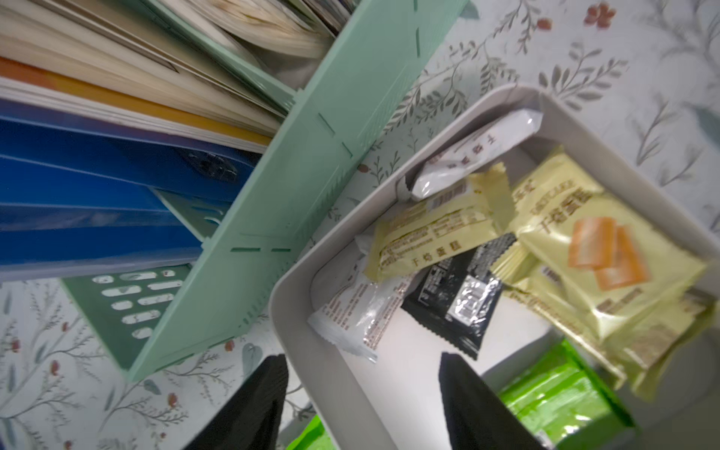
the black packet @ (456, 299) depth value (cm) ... 16
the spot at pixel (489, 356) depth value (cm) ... 16
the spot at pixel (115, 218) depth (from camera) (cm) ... 12
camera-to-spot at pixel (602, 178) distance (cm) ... 13
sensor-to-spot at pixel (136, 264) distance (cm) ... 13
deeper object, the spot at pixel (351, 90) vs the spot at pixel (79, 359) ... spot at pixel (79, 359)
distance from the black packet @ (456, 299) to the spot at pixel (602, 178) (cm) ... 10
